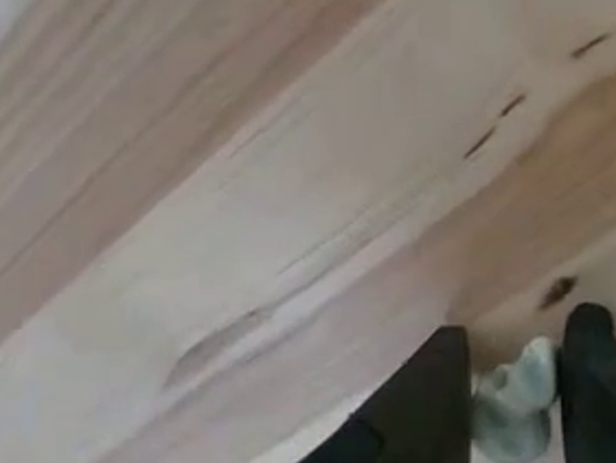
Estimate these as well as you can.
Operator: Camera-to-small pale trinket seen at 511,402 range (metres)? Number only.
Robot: 0.098
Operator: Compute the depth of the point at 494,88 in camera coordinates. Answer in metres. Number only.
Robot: 0.088
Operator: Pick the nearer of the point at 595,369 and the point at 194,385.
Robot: point at 595,369
